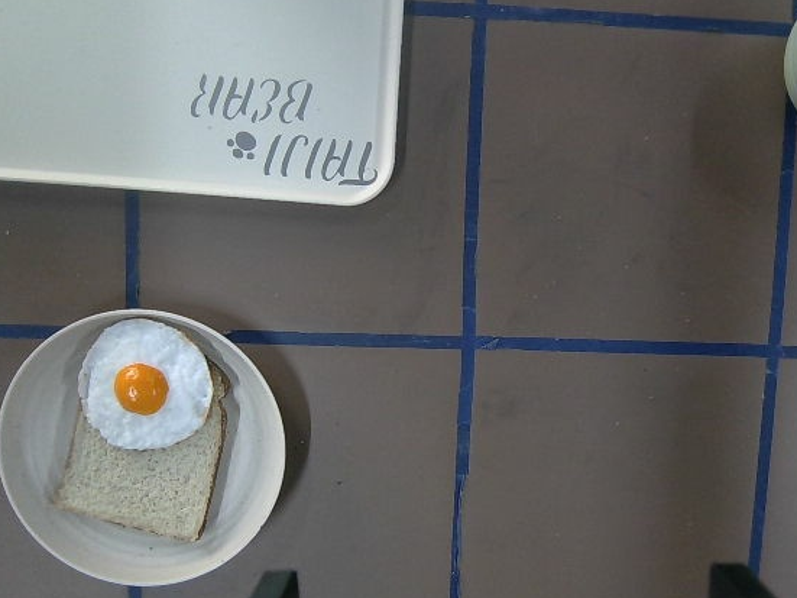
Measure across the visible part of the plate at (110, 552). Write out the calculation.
True size ≈ 19.9 cm
Edges: (141, 310), (141, 585)
Apparent size = 585 - 310 = 275 px
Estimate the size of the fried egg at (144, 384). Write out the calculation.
True size ≈ 9.2 cm
Edges: (78, 384), (211, 384)
Apparent size = 211 - 78 = 133 px
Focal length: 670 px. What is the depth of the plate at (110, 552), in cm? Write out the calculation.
Distance = focal length · true size / apparent size = 670 · 19.9 / 275 = 48.5 cm
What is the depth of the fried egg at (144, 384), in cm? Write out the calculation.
Distance = focal length · true size / apparent size = 670 · 9.2 / 133 = 46.3 cm
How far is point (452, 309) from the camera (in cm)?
50.2
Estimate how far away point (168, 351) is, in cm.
46.6
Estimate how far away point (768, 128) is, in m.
0.501
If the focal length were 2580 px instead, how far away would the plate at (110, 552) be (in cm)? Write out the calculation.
Distance = focal length · true size / apparent size = 2580 · 19.9 / 275 = 186.7 cm
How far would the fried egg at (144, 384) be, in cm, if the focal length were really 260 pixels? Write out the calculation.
Distance = focal length · true size / apparent size = 260 · 9.2 / 133 = 18.0 cm
